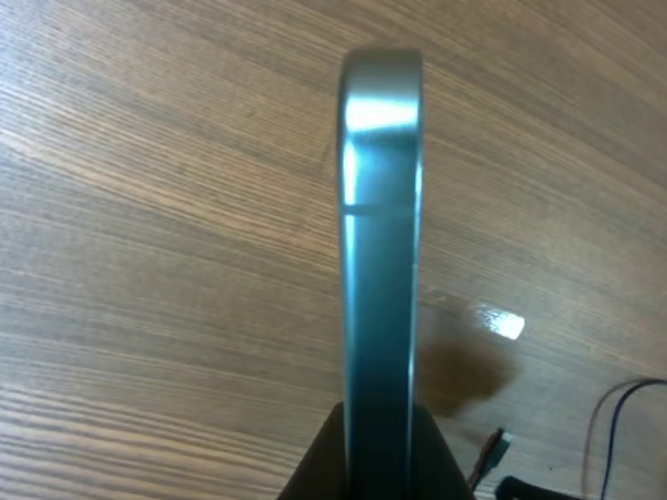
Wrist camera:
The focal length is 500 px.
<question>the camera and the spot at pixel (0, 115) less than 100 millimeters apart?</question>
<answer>Nope</answer>
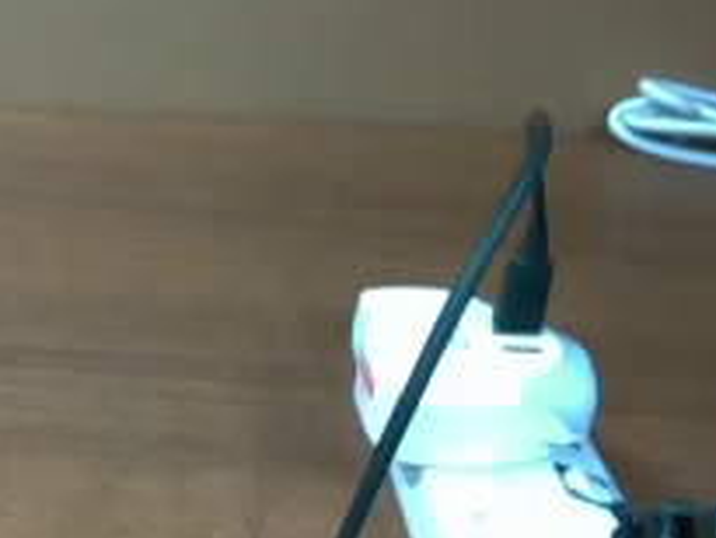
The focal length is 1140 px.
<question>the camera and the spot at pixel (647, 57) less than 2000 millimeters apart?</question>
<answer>Yep</answer>
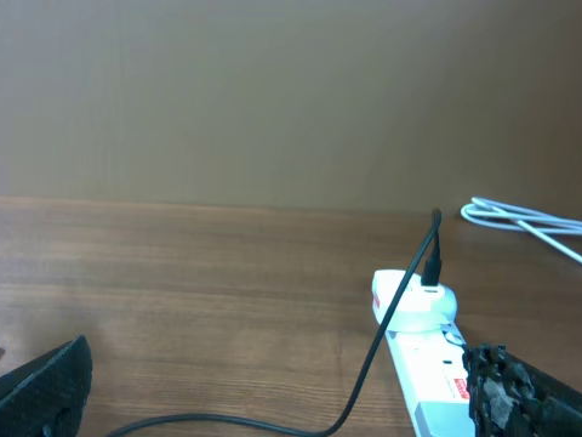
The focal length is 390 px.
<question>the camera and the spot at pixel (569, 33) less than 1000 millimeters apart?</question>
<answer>Yep</answer>
